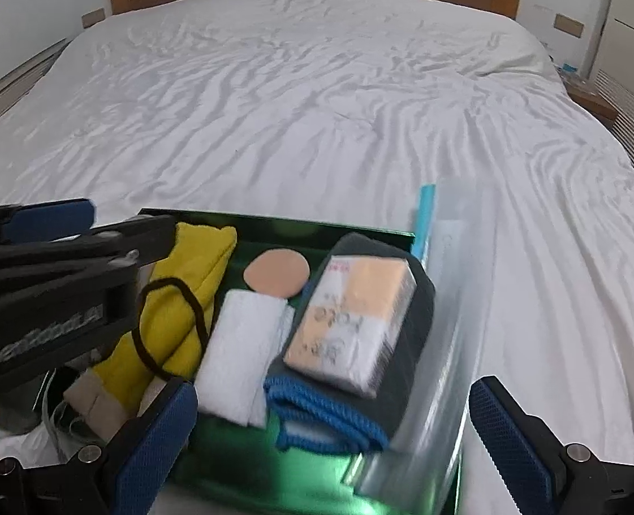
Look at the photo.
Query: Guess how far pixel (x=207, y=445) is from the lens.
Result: Approximately 21.4 centimeters
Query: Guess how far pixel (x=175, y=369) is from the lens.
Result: Approximately 22.6 centimeters
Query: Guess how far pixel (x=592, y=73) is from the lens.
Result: Approximately 131.3 centimeters
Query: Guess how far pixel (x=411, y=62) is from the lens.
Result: Approximately 75.1 centimeters
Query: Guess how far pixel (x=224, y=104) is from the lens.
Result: Approximately 55.1 centimeters
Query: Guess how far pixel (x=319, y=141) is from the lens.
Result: Approximately 45.4 centimeters
